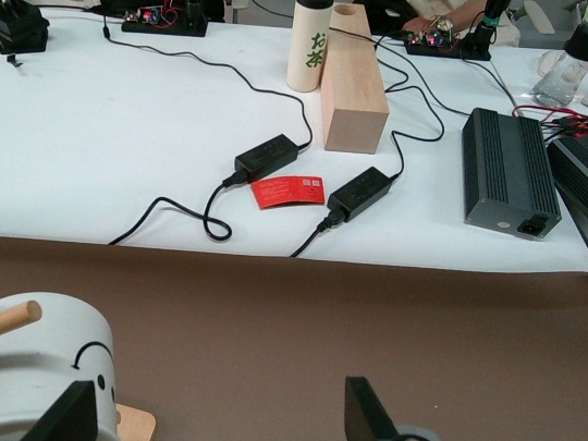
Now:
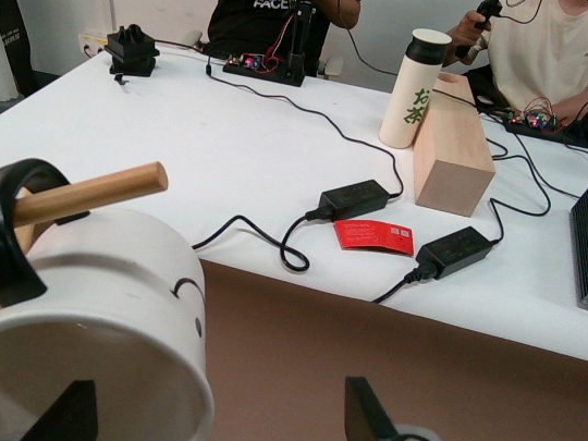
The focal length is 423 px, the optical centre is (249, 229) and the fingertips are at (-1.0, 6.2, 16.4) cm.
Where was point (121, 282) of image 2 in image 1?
[28, 376]
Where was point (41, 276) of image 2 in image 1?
out of view
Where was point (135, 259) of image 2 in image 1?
[38, 349]
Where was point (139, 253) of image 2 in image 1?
[41, 341]
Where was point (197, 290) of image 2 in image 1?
[100, 347]
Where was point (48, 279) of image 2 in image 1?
out of view
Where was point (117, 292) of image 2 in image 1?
[25, 387]
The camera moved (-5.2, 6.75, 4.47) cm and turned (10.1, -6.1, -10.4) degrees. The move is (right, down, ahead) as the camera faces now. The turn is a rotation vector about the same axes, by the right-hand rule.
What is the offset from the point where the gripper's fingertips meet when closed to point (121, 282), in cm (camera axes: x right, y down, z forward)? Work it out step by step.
Same point in image 1: (28, 376)
Lens distortion: small
Without the rotation = (28, 376) rotated by (-10.1, 6.1, 10.4) degrees = (40, 414)
Parallax in y = 414 - 282 = 132 px
Pixels from centre = 414 - 229 = 185 px
Depth = (focal length * move down - pixels from centre * move ahead) / parallax = (423 * 6.75 - 185 * 4.47) / 132 = (2855.25 - 826.95) / 132 = 2028.3 / 132 = 15.4 cm
Right of the camera = (x - centre x) * depth / focal length = (121 - 249) * 15.4 / 423 = -4.7 cm
Down from the camera = (y - centre y) * depth / focal length = (282 - 229) * 15.4 / 423 = 1.9 cm
Offset = (right, down, depth) - fingertips = (-4.7, 1.9, 15.4) - (-1.0, 6.2, 16.4) = (-3.7, -4.3, -1.0) cm
Between the fingers? no
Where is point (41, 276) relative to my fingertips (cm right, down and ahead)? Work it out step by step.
Same point in image 1: out of view, so can't triangulate
Depth ≈ 14.8 cm
Right of the camera = (x - centre x) * depth / focal length = (41 - 249) * 14.8 / 423 = -7.3 cm
Down from the camera = (y - centre y) * depth / focal length = (276 - 229) * 14.8 / 423 = 1.6 cm
Offset = (right, down, depth) - fingertips = (-7.3, 1.6, 14.8) - (-1.0, 6.2, 16.4) = (-6.3, -4.6, -1.6) cm
Between the fingers? no
